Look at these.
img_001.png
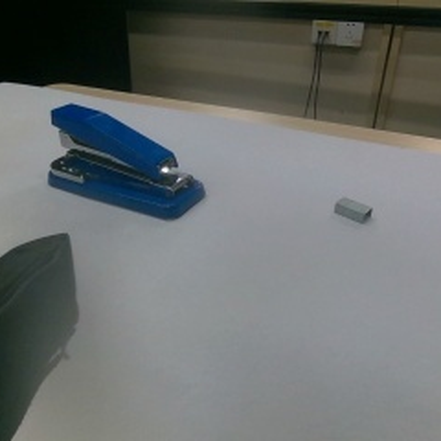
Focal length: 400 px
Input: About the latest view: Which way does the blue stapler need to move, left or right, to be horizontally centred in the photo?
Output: right
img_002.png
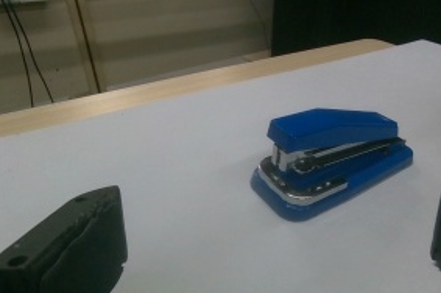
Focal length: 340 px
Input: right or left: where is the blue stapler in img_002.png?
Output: right
